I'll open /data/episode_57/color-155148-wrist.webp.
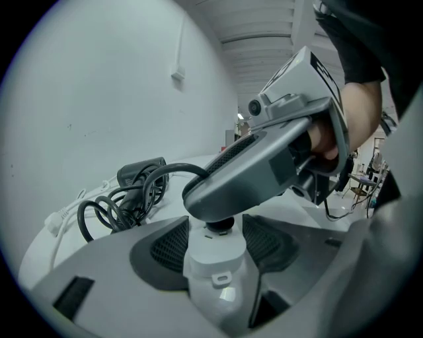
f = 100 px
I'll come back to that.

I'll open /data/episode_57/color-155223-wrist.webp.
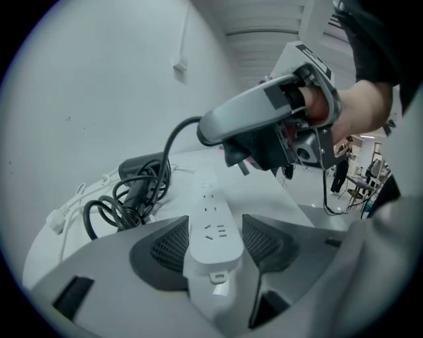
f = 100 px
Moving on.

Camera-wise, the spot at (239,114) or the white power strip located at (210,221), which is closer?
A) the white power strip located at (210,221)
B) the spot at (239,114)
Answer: B
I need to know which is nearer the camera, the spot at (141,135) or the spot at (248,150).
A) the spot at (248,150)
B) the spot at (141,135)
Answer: A
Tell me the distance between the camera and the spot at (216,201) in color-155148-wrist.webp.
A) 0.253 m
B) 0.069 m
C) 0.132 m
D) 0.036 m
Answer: B
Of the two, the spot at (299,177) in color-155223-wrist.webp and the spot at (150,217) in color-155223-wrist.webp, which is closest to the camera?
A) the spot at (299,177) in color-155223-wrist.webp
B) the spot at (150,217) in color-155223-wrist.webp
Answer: B
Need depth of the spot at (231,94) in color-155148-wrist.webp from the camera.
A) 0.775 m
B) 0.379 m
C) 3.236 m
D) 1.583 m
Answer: D
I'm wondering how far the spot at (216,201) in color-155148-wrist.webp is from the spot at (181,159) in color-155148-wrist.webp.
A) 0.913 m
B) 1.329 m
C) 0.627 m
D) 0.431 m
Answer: C
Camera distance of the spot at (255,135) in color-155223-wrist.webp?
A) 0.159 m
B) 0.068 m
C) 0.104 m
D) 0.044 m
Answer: C
